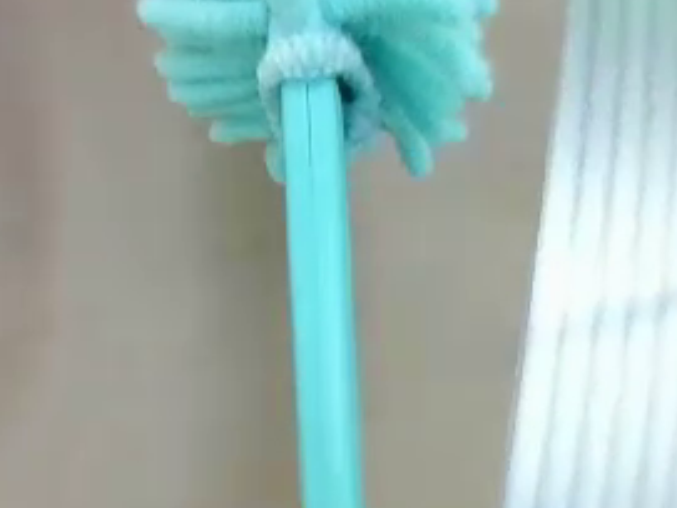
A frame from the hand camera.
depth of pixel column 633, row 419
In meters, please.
Looking through the camera, pixel column 633, row 419 is about 0.735 m away.
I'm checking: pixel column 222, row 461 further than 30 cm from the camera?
Yes
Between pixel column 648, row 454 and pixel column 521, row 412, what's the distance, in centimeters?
The direct distance between pixel column 648, row 454 and pixel column 521, row 412 works out to 12.2 cm.
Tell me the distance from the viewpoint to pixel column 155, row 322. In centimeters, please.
The camera is separated from pixel column 155, row 322 by 56.4 cm.
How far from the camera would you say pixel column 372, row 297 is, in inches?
In this image, the depth of pixel column 372, row 297 is roughly 23.0 in.
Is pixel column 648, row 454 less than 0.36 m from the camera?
No
